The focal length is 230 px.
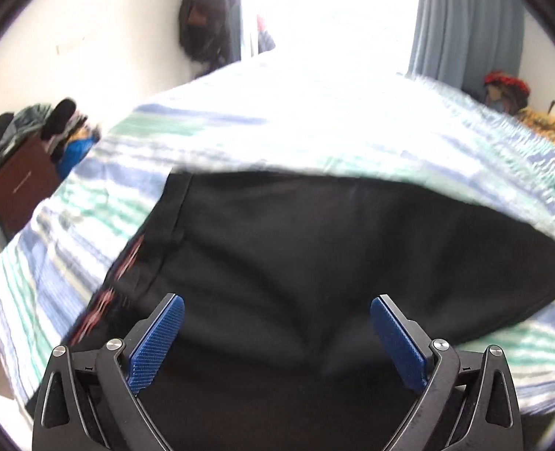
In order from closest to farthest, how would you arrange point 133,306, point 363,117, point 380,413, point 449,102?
point 380,413 < point 133,306 < point 363,117 < point 449,102

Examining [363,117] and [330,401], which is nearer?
[330,401]

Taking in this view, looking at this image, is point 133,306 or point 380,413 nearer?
point 380,413

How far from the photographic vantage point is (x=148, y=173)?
0.27 meters

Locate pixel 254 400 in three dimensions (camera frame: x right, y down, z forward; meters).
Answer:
(-0.013, 0.103, 0.105)

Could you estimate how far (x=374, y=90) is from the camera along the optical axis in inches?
22.87

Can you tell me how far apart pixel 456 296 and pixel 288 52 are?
1.31 meters

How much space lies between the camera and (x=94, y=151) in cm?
34.3

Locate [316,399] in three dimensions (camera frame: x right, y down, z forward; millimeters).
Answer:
(24, 104, 106)

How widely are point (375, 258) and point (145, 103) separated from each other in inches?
23.42

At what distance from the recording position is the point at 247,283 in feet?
0.52

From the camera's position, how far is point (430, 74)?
4.233 feet

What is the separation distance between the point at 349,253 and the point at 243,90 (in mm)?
501

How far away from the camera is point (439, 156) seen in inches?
12.69

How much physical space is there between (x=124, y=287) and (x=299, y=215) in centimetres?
16.6

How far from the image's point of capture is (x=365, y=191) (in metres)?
0.23

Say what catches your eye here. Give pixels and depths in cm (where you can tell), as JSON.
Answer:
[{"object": "pants", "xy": [315, 246], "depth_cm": 18.2}, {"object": "brown cabinet", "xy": [21, 178]}]

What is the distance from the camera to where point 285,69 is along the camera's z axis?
26.99 inches
